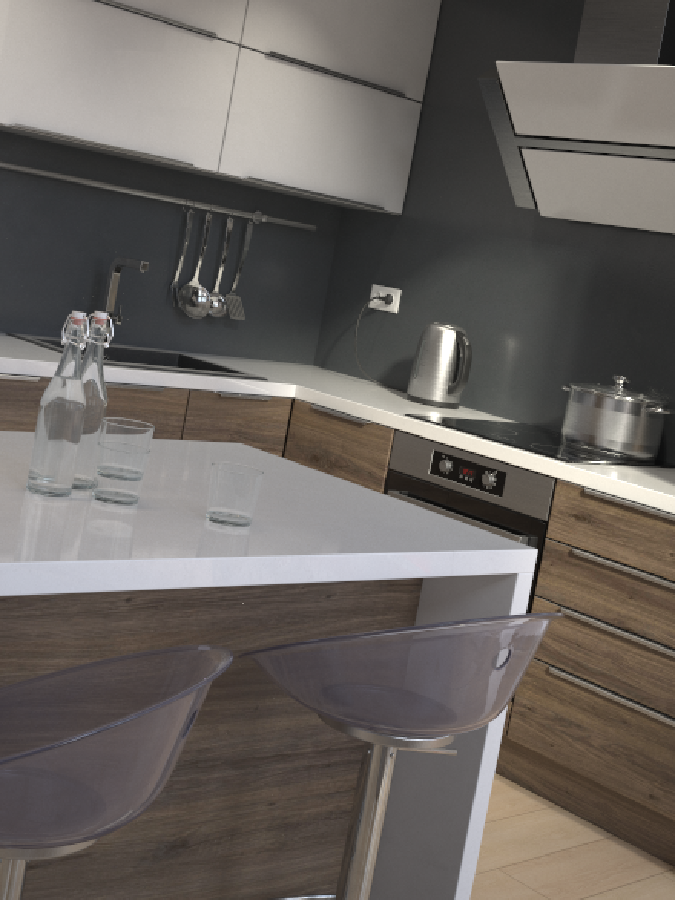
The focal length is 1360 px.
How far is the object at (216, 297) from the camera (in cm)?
462.5
